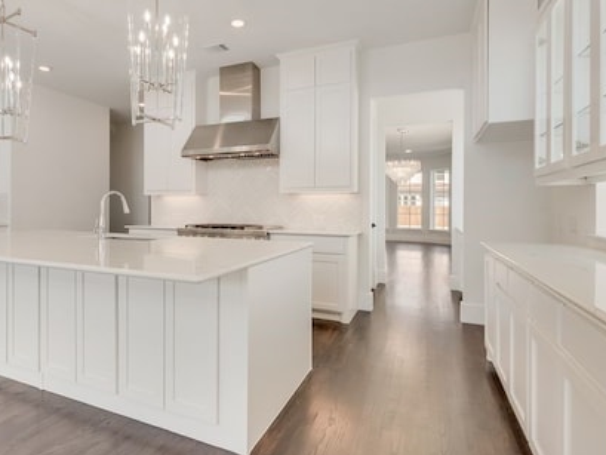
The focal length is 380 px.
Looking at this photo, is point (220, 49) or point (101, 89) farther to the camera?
point (101, 89)

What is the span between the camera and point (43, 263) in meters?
1.55

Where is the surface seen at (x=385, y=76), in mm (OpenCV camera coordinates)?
(878, -1702, 4354)

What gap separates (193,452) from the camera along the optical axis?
179cm

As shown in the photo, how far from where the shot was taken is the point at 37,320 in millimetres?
2186

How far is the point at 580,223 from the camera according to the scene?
9.78 feet

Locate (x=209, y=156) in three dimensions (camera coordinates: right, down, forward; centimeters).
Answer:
(-122, -92, 464)

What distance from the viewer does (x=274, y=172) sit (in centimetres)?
479

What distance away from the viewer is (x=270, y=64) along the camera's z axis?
4653 mm

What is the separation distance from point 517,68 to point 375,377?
2467 mm

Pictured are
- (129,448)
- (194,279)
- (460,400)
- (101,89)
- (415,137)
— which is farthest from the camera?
(415,137)

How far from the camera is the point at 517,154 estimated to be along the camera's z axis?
3.97 metres

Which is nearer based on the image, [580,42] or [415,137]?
[580,42]

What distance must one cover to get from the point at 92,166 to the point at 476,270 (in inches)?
224

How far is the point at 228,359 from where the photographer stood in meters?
1.80

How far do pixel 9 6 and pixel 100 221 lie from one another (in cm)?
212

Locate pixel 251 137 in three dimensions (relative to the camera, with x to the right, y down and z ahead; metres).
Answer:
(-0.64, -1.08, 4.37)

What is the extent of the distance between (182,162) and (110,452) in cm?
374

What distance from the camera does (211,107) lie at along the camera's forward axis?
5007mm

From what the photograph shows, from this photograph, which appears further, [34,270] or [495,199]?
[495,199]

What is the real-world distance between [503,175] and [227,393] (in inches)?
134

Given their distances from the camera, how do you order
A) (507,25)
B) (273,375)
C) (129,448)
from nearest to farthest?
1. (129,448)
2. (273,375)
3. (507,25)

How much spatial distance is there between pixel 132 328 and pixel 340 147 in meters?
2.97
